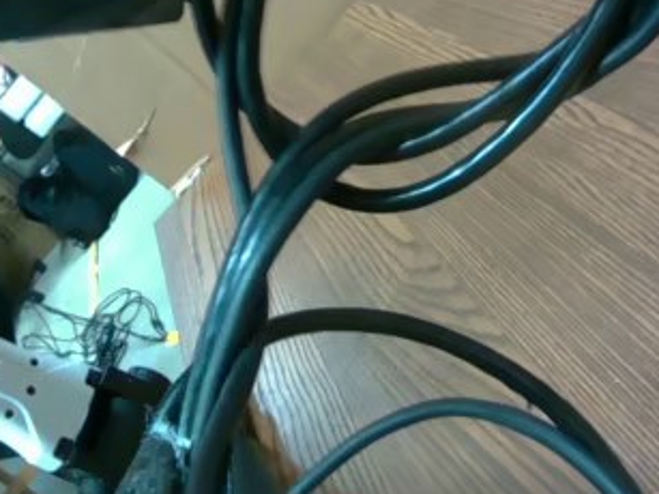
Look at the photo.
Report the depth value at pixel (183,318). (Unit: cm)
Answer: Close to 77.3 cm.
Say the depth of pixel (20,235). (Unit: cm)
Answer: 342.4 cm from the camera.
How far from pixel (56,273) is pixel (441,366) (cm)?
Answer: About 330.1 cm apart.
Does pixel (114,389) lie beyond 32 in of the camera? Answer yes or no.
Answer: No
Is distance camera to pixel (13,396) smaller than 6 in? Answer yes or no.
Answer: No
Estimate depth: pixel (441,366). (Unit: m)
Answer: Approximately 0.493 m.
